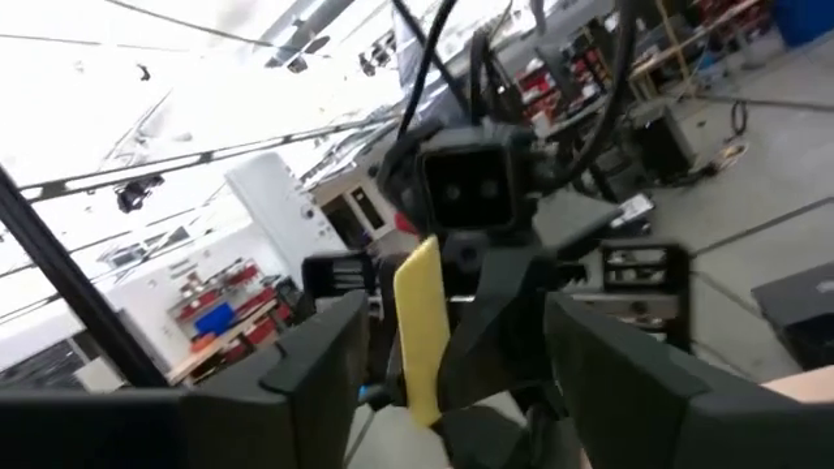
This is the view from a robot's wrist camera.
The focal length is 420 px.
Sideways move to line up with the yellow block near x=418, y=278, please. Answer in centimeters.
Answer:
1.0 cm to the left
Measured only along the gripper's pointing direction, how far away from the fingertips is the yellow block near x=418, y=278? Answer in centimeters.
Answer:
2.4 cm
